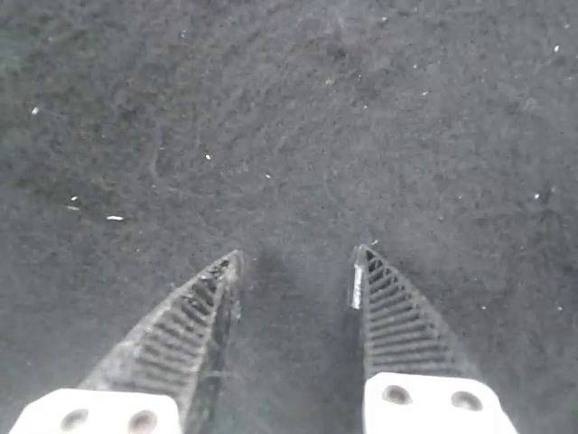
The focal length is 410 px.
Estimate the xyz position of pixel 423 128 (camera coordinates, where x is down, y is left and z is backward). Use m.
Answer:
(-0.025, -0.043, -0.128)

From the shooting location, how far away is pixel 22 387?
133mm

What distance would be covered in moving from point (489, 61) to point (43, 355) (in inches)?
6.63

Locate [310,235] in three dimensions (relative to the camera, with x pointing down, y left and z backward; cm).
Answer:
(0.8, -0.8, -13.0)

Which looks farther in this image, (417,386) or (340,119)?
(340,119)

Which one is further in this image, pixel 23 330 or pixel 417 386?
pixel 23 330

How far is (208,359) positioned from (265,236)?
0.155 feet

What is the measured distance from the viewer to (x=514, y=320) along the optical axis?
0.13 metres

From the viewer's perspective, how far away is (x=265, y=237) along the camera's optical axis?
130mm

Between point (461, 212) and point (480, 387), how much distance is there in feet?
0.21

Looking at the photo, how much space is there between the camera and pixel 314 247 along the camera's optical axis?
13.1cm

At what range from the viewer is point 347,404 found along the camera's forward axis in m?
0.13

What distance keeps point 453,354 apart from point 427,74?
0.08 m

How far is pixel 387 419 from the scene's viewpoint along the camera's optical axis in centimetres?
7.1

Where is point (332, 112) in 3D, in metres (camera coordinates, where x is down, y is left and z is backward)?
(-0.030, -0.015, -0.127)

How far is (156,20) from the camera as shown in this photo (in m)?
0.12

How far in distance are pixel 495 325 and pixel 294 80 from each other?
3.98 inches

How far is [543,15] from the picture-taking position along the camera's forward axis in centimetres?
12.6

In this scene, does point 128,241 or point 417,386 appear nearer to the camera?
point 417,386

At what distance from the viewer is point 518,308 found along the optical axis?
5.23 inches

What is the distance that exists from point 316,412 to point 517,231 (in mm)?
87
